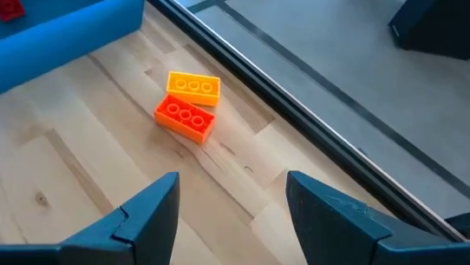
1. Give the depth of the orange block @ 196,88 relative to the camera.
I'd say 34.8 cm.
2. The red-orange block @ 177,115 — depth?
Its depth is about 32.8 cm.
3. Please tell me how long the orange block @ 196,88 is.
That's around 6.5 cm.
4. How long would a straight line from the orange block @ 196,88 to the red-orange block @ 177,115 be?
That's roughly 4.5 cm.
